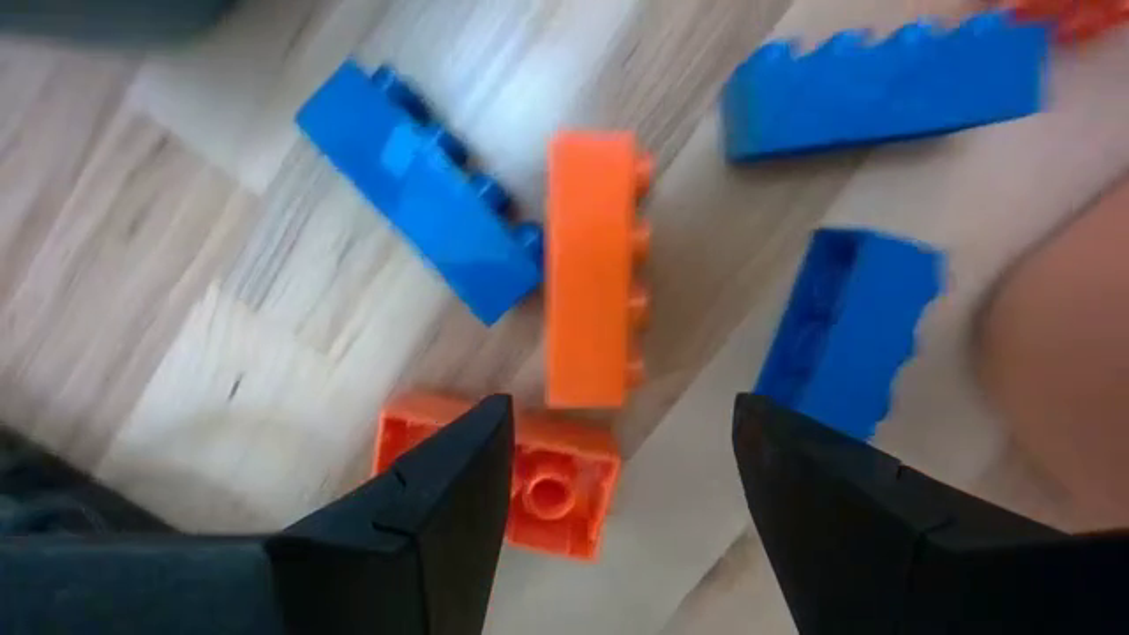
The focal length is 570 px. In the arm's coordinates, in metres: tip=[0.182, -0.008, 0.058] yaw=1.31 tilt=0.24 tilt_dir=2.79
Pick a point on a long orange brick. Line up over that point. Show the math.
Long orange brick: at (591, 267)
Going straight down, the gripper lands at: (609, 389)
Gap right in the image ≈ -0.005 m
Gap up in the image ≈ 0.030 m
Image right, in the arm's axes = (cos(yaw), sin(yaw)) = (cos(1.31), sin(1.31)) = (0.258, 0.966)
Image up, in the arm's axes = (-sin(yaw), cos(yaw)) = (-0.966, 0.258)
Move = gap right * image right + gap up * image up = -0.005 * (0.258, 0.966) + 0.030 * (-0.966, 0.258) = (-0.030, 0.003) m
New position = tip + move = (0.182, -0.008) + (-0.030, 0.003) = (0.152, -0.005) m
Distance to move = sqrt((-0.030)^2 + 0.003^2) = 0.030 m
Lined up to begin with (within 0.02 m)? 0.030 >= 0.02, so no
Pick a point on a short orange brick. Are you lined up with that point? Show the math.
Short orange brick: at (535, 485)
Going straight down, the gripper lands at: (609, 389)
Gap right in the image ≈ -0.019 m
Gap up in the image ≈ -0.030 m
Image right, in the arm's axes = (cos(yaw), sin(yaw)) = (cos(1.31), sin(1.31)) = (0.258, 0.966)
Image up, in the arm's axes = (-sin(yaw), cos(yaw)) = (-0.966, 0.258)
Move = gap right * image right + gap up * image up = -0.019 * (0.258, 0.966) + (-0.030) * (-0.966, 0.258) = (0.024, -0.026) m
New position = tip + move = (0.182, -0.008) + (0.024, -0.026) = (0.206, -0.034) m
Distance to move = sqrt(0.024^2 + (-0.026)^2) = 0.035 m
Lined up (within 0.02 m)? 0.035 >= 0.02, so no
